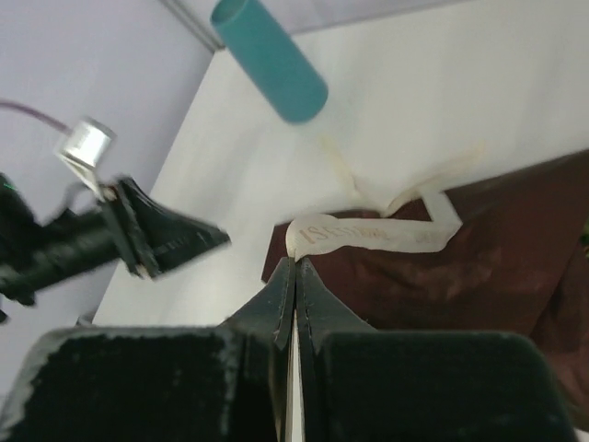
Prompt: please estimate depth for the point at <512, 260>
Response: 32.0 centimetres.

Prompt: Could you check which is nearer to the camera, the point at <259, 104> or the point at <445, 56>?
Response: The point at <445, 56>.

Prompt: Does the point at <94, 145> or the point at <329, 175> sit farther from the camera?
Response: The point at <329, 175>.

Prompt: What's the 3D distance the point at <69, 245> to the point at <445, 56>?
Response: 54.1 centimetres.

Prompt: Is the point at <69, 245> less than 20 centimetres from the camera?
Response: Nope.

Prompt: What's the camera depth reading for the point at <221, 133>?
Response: 75.6 centimetres.

